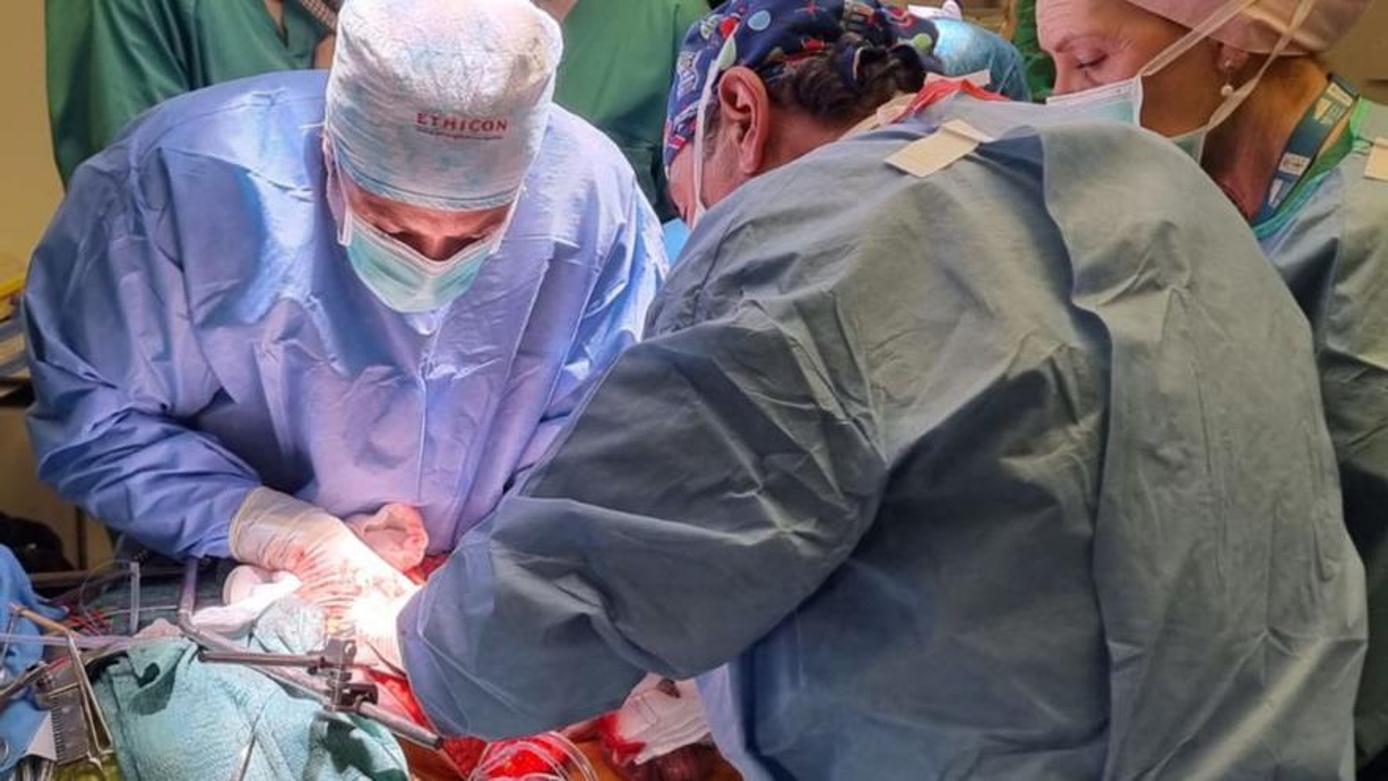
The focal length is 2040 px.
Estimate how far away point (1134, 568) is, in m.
1.274
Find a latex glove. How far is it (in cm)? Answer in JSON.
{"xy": [311, 549], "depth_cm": 185.1}
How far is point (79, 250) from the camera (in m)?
1.820
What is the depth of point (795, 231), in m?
1.311
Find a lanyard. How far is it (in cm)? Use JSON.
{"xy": [1308, 142], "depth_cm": 165.2}
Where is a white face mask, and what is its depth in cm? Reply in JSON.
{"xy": [406, 262], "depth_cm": 180.9}
